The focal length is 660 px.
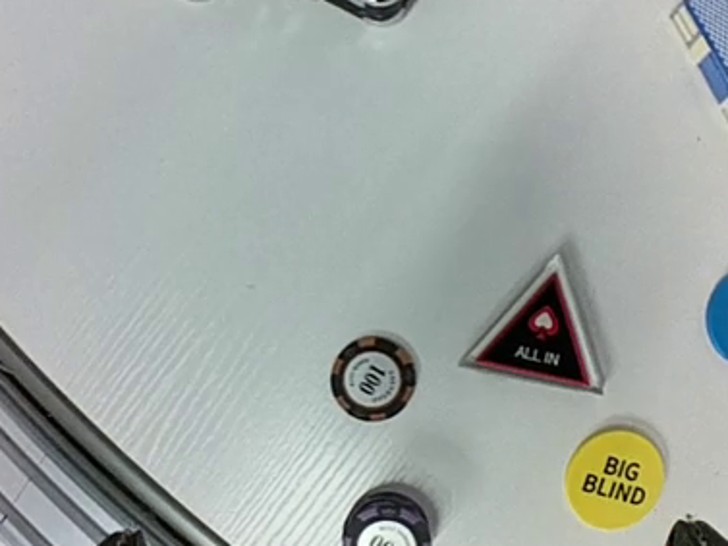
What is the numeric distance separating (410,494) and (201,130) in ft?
0.69

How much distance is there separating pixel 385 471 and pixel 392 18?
22.9 cm

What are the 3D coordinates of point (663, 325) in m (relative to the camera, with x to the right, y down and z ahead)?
(0.147, 0.027, 0.304)

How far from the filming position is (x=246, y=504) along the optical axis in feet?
1.02

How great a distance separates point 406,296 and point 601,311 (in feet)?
0.31

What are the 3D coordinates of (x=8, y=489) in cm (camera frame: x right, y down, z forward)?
(-19.1, 11.7, 30.9)

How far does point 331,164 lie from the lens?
0.33 m

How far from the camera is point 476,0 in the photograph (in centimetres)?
33.1

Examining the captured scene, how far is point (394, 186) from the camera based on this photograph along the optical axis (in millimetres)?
323

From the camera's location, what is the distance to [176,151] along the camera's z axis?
33.4 centimetres

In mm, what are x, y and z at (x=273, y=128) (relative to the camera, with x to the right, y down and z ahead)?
(-47, -73, 331)

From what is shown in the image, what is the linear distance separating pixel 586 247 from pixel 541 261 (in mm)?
24

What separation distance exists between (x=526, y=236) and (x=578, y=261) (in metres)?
0.03

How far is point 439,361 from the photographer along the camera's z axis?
0.31 meters

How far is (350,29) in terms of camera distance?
334 millimetres

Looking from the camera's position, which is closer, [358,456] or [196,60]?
[358,456]

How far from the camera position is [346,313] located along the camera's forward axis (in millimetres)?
318

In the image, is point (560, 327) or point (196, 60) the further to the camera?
point (196, 60)

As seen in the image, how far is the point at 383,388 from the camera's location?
0.31 m

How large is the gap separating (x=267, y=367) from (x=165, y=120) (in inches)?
5.53

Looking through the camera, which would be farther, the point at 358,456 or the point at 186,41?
the point at 186,41
